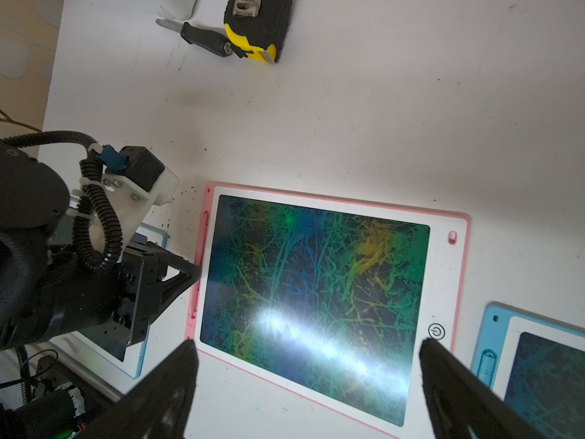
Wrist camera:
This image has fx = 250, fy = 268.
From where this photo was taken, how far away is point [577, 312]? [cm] 17.3 centimetres
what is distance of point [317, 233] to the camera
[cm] 25.1 centimetres
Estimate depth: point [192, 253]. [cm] 31.3 centimetres
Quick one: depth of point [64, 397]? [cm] 36.6 centimetres
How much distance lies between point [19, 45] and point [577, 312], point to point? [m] 0.850 metres
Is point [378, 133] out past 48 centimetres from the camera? no
